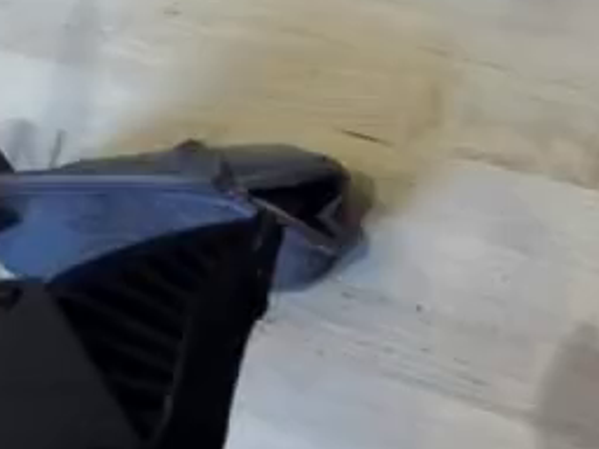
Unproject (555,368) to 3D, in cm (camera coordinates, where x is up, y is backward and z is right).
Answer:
(-8.0, -46.1, 14.0)

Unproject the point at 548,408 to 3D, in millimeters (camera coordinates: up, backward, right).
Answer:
(-101, -458, 135)

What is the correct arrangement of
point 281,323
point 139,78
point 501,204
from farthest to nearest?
point 139,78 > point 281,323 > point 501,204

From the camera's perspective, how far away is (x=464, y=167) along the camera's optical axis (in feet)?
1.66

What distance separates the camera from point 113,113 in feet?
2.02

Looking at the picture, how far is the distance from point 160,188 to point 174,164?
0.01 metres

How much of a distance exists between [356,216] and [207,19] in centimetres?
18.4

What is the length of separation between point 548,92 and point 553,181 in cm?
5.6

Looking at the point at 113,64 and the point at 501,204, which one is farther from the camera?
the point at 113,64

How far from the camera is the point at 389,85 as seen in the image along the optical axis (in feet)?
1.77

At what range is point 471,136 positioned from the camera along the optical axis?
1.670 ft

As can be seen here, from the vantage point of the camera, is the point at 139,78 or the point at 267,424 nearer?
the point at 267,424

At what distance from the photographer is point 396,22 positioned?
0.55 meters

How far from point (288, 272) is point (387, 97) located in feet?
0.42

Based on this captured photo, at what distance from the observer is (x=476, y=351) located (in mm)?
480

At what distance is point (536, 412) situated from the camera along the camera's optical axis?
18.11 inches

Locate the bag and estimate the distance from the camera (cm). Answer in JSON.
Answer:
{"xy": [162, 204], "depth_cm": 48.1}

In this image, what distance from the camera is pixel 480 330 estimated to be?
481mm
